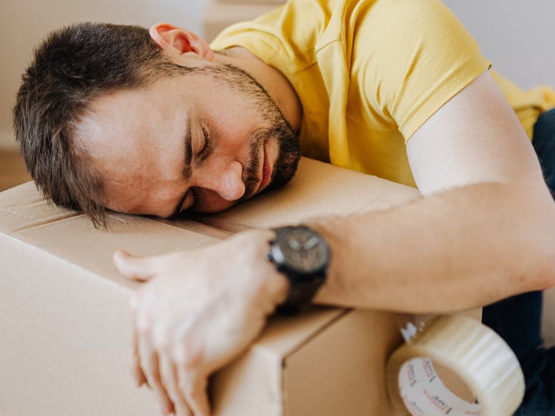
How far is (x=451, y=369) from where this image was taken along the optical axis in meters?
0.59

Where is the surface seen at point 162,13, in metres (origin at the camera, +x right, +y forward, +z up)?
(-0.35, 2.09, 0.59)

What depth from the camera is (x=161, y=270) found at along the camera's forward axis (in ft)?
1.93

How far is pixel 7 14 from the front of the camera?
6.79 ft

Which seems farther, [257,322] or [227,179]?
[227,179]

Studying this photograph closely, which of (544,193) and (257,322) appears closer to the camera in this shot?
(257,322)

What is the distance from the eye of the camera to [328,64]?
95 centimetres

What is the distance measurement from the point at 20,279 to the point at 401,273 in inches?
16.0

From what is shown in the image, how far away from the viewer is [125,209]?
2.64 feet

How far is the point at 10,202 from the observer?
2.71 feet

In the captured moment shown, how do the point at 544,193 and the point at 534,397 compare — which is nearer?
the point at 544,193

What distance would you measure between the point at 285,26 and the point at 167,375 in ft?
2.07

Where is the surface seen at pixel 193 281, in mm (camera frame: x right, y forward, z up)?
(-66, 552, -58)

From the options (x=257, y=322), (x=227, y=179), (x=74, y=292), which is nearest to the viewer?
(x=257, y=322)

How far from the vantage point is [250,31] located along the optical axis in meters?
1.08

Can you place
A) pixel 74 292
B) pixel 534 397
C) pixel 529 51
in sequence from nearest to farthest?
1. pixel 74 292
2. pixel 534 397
3. pixel 529 51

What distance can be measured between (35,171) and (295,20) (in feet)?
1.46

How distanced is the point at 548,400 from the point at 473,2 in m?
1.48

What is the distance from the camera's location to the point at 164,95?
2.60 feet

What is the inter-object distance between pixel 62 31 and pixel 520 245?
0.64 metres

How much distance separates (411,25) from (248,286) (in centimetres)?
45

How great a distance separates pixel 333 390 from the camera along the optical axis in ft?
1.94

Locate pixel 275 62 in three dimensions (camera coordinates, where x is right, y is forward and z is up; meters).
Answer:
(0.00, 1.00, 0.21)
